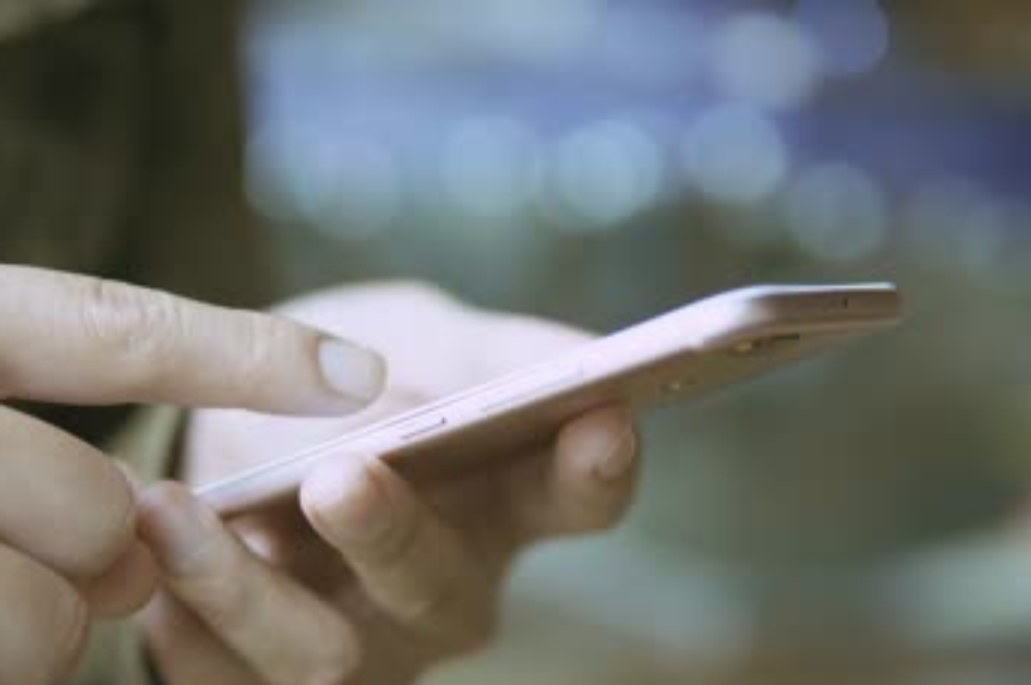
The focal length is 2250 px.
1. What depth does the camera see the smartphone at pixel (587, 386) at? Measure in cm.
41.7 centimeters
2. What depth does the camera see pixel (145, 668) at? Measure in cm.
56.1 centimeters
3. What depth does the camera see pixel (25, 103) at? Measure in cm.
61.8 centimeters
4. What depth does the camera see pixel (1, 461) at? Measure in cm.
40.5 centimeters
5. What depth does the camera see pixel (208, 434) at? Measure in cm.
55.4 centimeters
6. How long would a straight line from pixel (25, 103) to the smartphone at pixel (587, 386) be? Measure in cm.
25.8 centimeters
